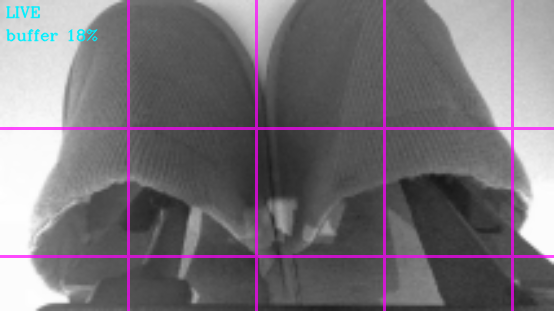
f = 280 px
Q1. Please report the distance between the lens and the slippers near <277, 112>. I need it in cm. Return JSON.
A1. {"value_cm": 14.1}

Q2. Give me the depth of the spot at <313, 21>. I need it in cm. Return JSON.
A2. {"value_cm": 12.5}

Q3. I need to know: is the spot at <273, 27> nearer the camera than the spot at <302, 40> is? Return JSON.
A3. {"value": false}

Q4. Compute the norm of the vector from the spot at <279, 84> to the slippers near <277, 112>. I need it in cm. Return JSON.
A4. {"value_cm": 1.5}

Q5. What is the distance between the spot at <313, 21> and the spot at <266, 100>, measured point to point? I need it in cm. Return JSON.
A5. {"value_cm": 4.4}

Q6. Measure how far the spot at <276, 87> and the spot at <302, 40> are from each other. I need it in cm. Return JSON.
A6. {"value_cm": 2.7}

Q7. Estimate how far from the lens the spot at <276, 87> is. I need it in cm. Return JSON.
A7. {"value_cm": 14.4}

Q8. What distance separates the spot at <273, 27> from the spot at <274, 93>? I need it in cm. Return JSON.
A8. {"value_cm": 5.0}

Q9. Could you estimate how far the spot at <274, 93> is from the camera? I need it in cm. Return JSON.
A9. {"value_cm": 14.5}

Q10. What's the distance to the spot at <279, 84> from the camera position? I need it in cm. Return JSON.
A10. {"value_cm": 14.2}

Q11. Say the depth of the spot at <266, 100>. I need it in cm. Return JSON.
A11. {"value_cm": 14.8}

